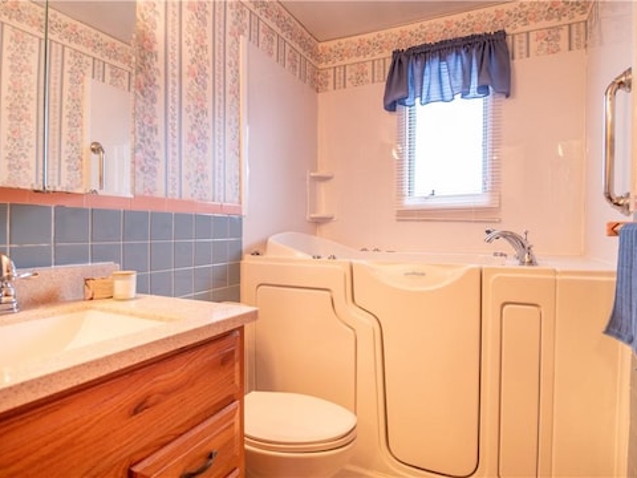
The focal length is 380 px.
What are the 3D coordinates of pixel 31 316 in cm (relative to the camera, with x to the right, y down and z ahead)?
(-72, 20, 96)

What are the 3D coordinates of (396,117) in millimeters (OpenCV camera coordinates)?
(546, -856, 2719)

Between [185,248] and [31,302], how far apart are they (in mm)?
634

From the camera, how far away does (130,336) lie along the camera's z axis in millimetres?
773

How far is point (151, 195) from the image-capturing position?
149cm

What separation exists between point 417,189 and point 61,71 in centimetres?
211

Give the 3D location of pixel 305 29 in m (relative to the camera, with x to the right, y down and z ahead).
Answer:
(-0.09, -1.43, 2.64)

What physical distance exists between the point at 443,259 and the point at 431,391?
3.40 feet

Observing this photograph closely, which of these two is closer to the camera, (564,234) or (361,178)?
(564,234)

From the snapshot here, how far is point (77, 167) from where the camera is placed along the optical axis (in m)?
1.21

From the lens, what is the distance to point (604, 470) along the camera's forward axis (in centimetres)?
142

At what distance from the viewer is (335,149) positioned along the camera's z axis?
2.91 meters

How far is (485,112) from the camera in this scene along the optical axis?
2488 millimetres

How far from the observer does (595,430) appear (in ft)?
4.65

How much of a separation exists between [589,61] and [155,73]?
2.31m

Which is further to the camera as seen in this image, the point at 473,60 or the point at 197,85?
the point at 473,60

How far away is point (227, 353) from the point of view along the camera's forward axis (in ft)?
3.21

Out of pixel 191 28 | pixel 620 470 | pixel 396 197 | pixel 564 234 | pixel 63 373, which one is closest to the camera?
pixel 63 373

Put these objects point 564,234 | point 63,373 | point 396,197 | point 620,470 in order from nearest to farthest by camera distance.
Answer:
point 63,373
point 620,470
point 564,234
point 396,197

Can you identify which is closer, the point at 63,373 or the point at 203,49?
the point at 63,373

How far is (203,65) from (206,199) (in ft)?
2.02

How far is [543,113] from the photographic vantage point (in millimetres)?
2363

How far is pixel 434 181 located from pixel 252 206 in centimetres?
128
